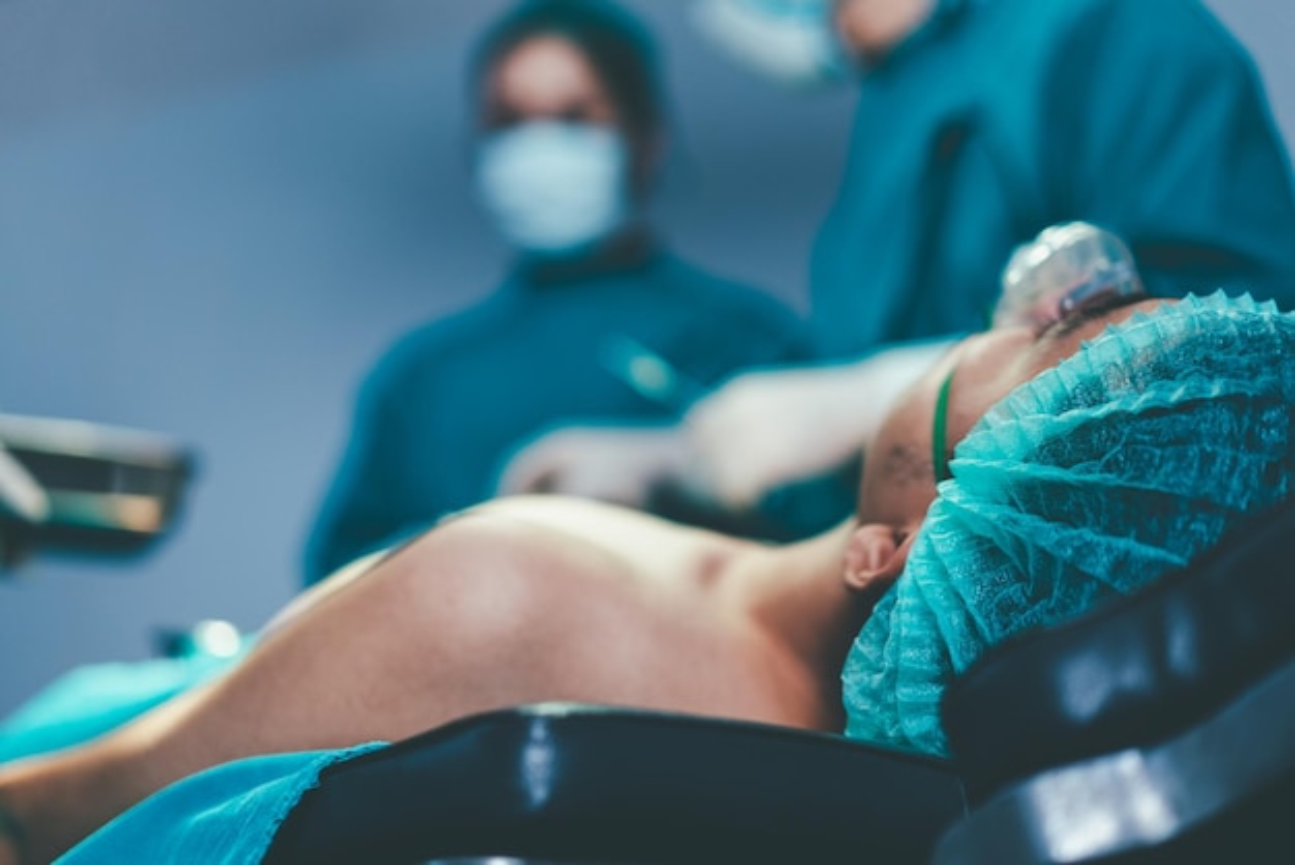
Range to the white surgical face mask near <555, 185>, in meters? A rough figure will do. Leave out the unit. 1.92
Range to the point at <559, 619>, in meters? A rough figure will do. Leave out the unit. 1.00
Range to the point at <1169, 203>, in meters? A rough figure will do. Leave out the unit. 1.20
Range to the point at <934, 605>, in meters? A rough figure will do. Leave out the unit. 0.91
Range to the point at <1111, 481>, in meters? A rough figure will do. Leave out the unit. 0.87
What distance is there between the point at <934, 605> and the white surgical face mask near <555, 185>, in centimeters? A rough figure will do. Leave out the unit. 107
